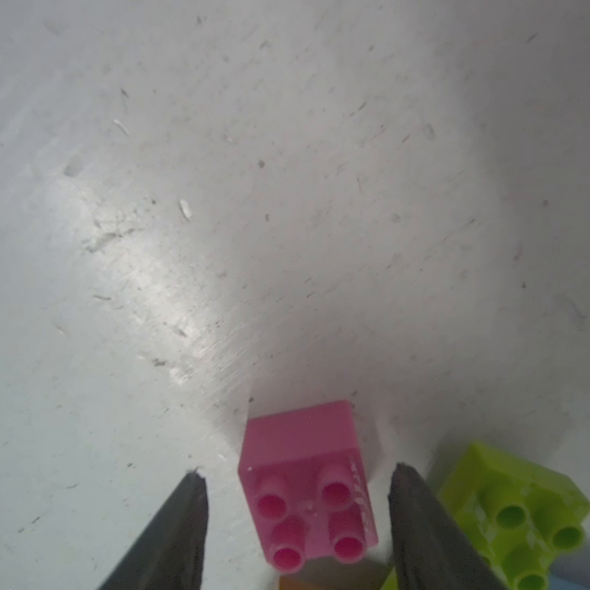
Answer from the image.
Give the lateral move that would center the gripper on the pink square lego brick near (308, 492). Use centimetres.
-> Right 0.8 cm.
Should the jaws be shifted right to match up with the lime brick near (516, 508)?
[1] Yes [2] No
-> [1]
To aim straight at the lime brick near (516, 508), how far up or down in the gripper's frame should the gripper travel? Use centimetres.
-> Down 0.6 cm.
